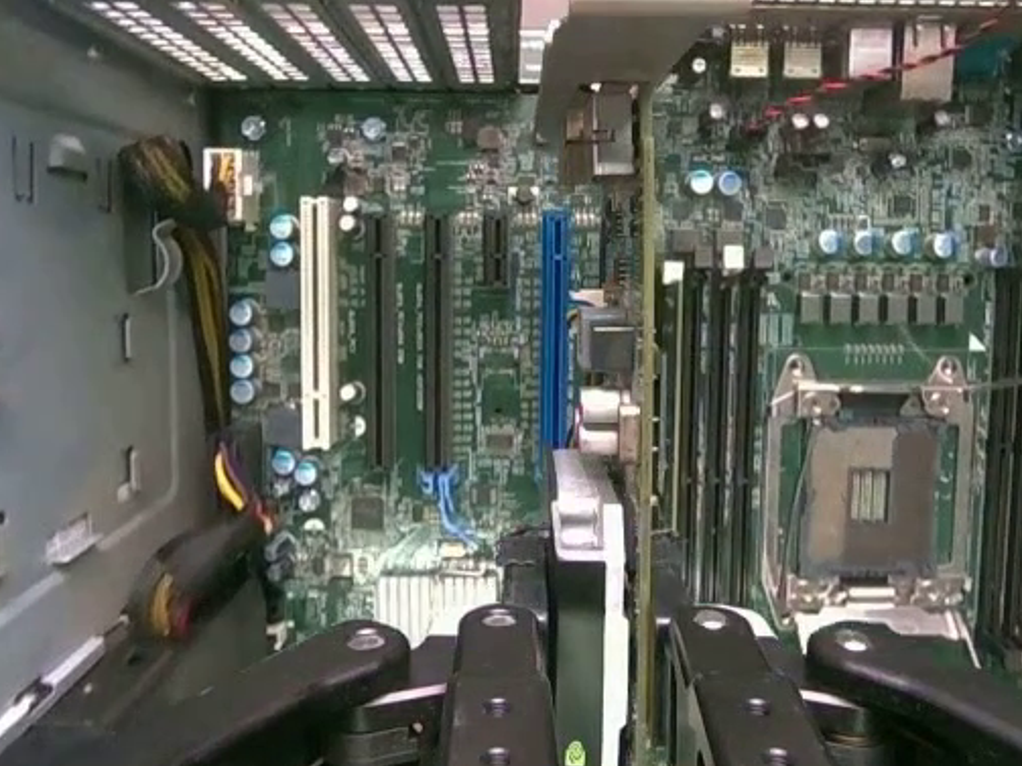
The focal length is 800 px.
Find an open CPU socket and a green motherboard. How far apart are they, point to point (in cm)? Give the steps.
Open CPU socket: at (868, 502), depth: about 29.1 cm
Green motherboard: at (482, 411), depth: about 28.6 cm
Gap in the image plane: about 14.5 cm
Depth gap = 29.1 - 28.6 = 0.5 cm
Distance = sqrt(gap in the image plane^2 + depth gap^2) = sqrt(14.5^2 + 0.5^2) = 14.5 cm
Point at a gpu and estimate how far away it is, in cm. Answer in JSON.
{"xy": [594, 604], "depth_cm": 12.7}
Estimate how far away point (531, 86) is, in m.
0.272
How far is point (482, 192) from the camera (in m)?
0.281
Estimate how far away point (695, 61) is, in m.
0.268
